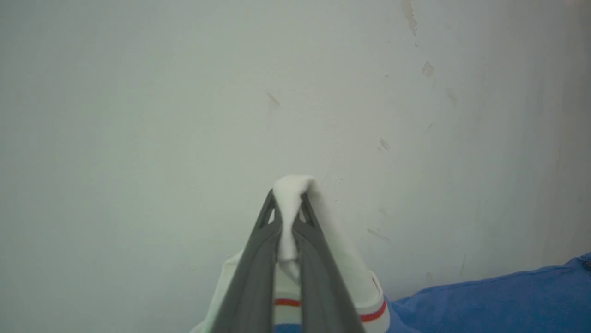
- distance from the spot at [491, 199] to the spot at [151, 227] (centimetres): 37.3
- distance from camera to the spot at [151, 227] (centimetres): 18.3
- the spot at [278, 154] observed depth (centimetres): 21.7
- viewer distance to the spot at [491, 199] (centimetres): 27.4
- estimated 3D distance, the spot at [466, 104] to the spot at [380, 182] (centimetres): 15.6
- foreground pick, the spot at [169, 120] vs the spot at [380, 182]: spot at [169, 120]
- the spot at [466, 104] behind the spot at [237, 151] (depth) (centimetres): 6.6
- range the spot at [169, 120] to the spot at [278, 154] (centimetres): 9.9
